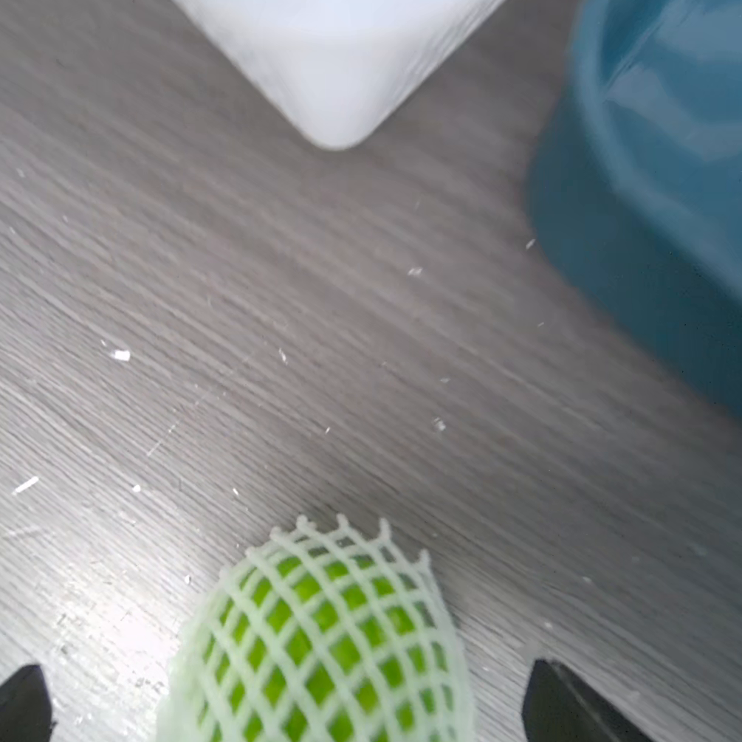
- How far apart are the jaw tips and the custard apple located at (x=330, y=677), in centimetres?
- 2.6 centimeters
